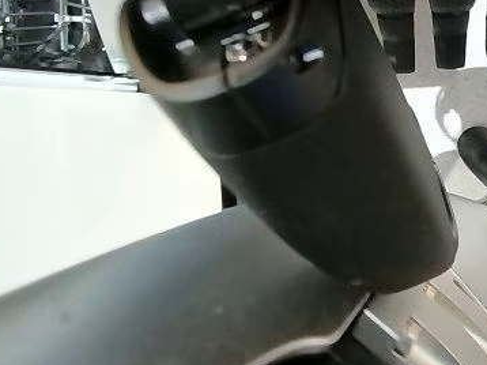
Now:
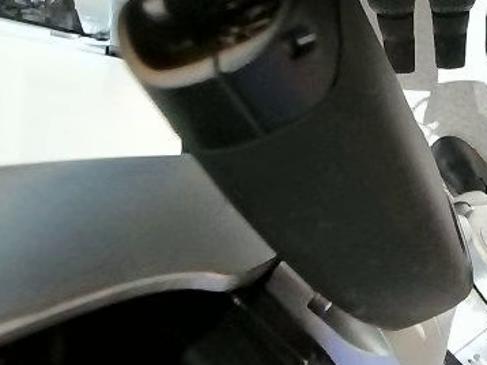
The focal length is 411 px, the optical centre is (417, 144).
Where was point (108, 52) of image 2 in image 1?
[139, 89]
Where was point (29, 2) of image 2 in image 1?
[60, 51]
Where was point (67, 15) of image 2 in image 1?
[97, 58]
